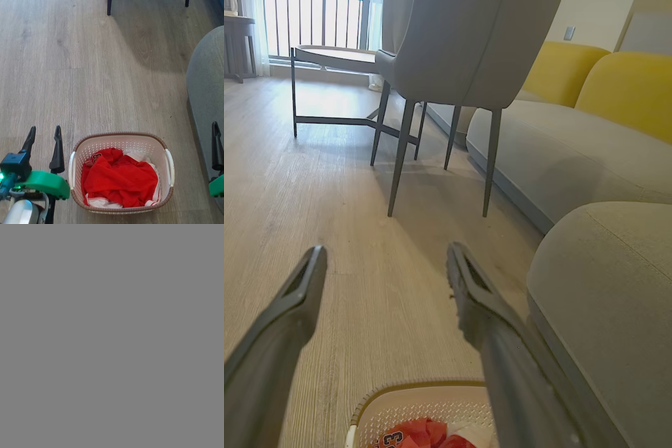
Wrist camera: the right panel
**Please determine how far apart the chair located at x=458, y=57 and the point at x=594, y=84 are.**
128cm

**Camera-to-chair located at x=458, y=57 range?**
87cm

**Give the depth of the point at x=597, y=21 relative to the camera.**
228cm

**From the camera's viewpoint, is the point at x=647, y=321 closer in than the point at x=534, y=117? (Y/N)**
Y

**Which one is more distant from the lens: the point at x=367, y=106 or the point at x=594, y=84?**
the point at x=367, y=106

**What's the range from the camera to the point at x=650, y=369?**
47cm

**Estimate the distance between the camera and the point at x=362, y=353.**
62cm

